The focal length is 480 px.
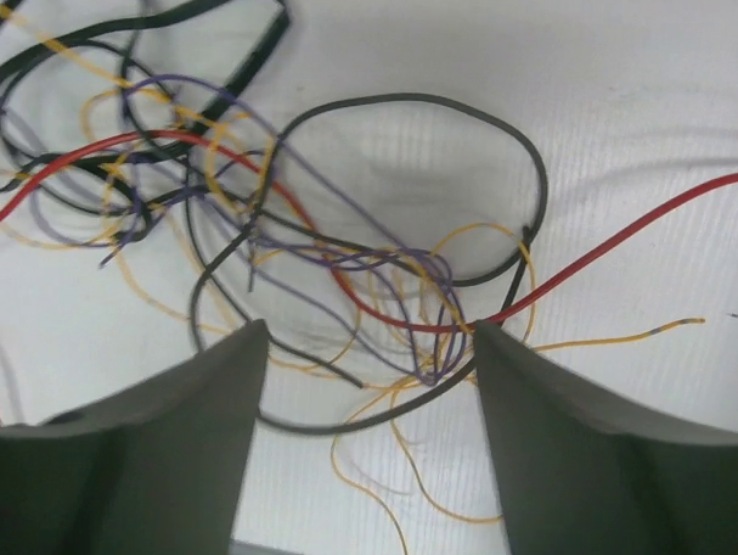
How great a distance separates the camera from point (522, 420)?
10.3cm

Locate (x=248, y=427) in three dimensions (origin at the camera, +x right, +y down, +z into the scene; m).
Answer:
(-0.033, 0.042, 0.131)

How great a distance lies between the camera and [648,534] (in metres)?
0.060

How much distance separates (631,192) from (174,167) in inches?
7.99

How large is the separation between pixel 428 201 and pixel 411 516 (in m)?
0.170

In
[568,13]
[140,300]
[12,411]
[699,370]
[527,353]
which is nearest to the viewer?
[527,353]

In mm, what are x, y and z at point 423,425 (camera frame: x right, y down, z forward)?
(28, 75, 240)

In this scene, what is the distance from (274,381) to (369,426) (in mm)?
55

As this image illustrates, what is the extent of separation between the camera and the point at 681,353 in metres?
0.208

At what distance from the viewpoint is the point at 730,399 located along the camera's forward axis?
0.210m

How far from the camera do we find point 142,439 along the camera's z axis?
7.2cm

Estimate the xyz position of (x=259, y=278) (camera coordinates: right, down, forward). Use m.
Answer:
(-0.054, 0.000, 0.235)

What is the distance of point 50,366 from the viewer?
0.893ft

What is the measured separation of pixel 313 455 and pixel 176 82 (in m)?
0.199

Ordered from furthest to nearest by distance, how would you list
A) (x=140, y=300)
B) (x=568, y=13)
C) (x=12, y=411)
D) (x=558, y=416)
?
(x=12, y=411)
(x=140, y=300)
(x=568, y=13)
(x=558, y=416)

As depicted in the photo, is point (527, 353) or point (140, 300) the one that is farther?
point (140, 300)

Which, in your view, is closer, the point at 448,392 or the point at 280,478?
the point at 448,392

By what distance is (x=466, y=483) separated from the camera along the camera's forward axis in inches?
9.64

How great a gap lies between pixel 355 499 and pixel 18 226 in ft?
0.766

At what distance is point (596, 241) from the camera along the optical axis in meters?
0.203

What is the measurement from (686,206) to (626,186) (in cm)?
2.5

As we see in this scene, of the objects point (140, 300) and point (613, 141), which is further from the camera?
point (140, 300)

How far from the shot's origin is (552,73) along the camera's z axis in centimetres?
19.0
